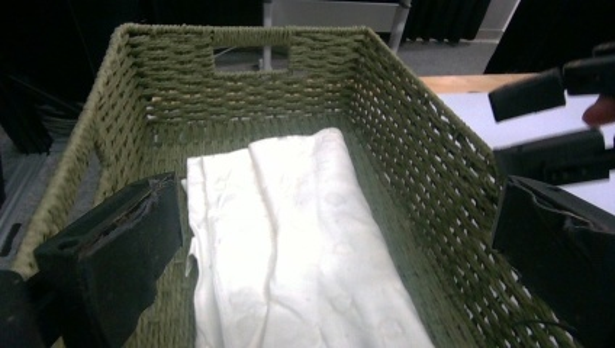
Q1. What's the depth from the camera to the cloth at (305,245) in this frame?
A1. approximately 252 mm

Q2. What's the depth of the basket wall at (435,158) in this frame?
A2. approximately 259 mm

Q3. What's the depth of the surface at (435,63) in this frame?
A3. approximately 2161 mm

